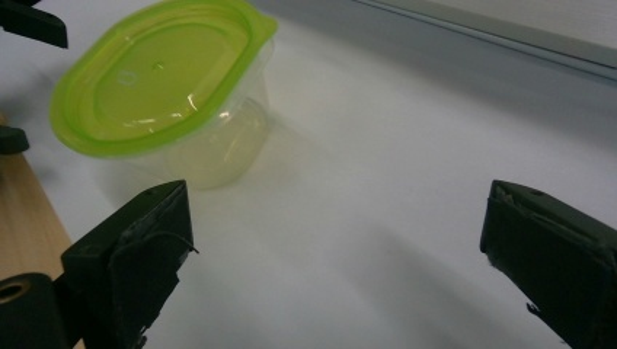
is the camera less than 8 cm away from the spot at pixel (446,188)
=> no
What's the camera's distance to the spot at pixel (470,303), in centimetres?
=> The spot at pixel (470,303) sits about 12.4 cm away.
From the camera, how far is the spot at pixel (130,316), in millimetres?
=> Somewhere near 63 mm.
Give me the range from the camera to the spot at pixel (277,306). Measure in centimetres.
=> 14.1 cm from the camera.
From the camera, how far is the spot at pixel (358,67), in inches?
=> 7.9 in or so.
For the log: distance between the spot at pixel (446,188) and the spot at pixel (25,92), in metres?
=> My estimate is 0.353 m.
